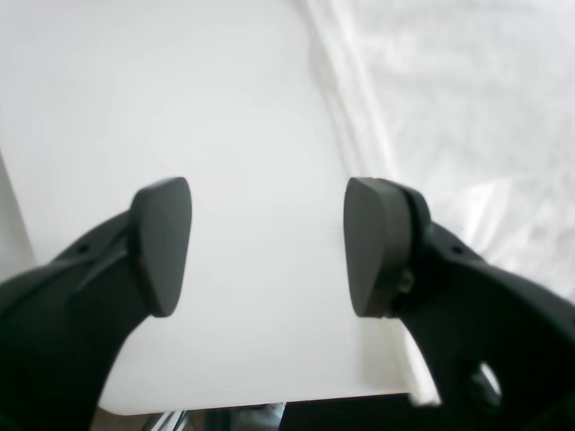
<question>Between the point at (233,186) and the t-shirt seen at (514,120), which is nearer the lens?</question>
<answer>the t-shirt seen at (514,120)</answer>
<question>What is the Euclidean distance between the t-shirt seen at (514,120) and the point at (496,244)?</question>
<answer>roughly 7.6 centimeters</answer>
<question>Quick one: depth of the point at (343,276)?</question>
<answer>roughly 23.8 centimeters</answer>
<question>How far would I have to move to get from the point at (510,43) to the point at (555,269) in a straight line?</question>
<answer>roughly 13.9 centimeters</answer>
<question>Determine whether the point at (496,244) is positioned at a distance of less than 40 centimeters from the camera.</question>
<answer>yes</answer>
